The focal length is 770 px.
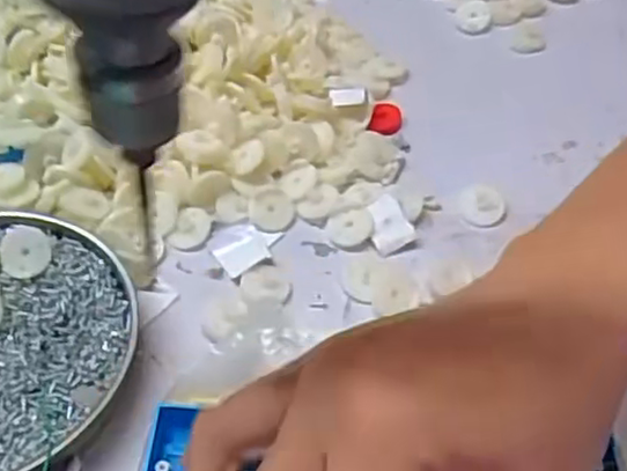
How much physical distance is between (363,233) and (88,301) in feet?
0.440

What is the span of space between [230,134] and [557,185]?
17.6 centimetres

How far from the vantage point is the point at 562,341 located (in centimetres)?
20.8

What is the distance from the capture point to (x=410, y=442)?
0.613 feet

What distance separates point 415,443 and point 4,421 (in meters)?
0.201

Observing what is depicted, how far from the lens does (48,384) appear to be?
0.329 meters

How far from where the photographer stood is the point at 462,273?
1.201 feet

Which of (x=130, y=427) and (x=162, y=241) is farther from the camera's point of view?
(x=162, y=241)

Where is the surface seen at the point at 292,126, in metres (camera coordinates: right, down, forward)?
(-0.011, -0.057, 0.401)

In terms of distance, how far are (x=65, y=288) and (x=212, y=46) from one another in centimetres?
16.0

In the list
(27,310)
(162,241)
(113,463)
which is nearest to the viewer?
(113,463)

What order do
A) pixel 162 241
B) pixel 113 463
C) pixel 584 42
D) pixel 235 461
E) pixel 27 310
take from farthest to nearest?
pixel 584 42
pixel 162 241
pixel 27 310
pixel 113 463
pixel 235 461

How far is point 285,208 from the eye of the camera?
392mm

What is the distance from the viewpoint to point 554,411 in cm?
19.9

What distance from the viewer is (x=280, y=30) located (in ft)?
1.518

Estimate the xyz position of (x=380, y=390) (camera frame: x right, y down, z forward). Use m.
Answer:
(0.017, 0.039, 0.192)

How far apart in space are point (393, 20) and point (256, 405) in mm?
351

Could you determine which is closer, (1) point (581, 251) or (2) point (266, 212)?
(1) point (581, 251)

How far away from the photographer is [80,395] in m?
0.329

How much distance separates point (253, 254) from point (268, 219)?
25 millimetres

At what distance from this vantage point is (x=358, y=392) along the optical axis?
19.2 centimetres

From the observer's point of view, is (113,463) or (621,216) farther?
(113,463)

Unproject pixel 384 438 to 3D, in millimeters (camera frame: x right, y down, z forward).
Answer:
(17, 49, 188)
